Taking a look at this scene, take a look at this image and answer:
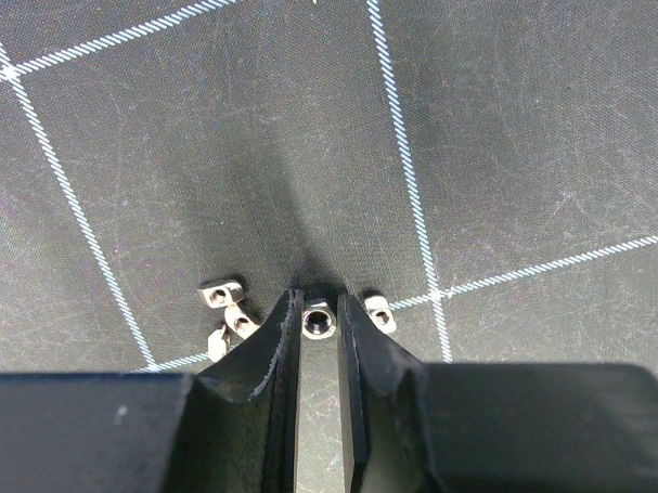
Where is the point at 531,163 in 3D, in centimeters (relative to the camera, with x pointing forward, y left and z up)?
(13.8, -6.6, 2.7)

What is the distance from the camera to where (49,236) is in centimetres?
14.4

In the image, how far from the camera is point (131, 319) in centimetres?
15.4

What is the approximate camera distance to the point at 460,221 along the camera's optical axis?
5.68 inches

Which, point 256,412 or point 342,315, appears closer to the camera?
point 256,412

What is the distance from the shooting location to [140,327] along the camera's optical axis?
155 mm

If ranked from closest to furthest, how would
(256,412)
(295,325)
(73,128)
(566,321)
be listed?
(256,412) → (295,325) → (73,128) → (566,321)

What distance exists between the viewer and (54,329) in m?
0.15

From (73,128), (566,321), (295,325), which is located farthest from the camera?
(566,321)

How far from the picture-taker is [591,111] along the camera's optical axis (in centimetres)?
13.4

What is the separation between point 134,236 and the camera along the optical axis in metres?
0.14

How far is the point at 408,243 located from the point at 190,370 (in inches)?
3.73

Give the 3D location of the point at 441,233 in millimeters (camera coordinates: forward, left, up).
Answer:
(146, -38, 4)

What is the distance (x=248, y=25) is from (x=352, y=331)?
0.303 ft

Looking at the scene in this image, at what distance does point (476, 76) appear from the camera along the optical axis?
130mm

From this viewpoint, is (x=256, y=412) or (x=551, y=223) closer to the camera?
(x=256, y=412)

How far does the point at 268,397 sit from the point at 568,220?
0.13 metres

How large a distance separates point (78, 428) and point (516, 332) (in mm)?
156

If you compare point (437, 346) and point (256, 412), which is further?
point (437, 346)

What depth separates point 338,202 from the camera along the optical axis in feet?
0.46

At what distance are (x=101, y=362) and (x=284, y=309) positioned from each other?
0.09 m

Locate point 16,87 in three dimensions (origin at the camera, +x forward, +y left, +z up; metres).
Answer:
(0.129, 0.095, 0.048)
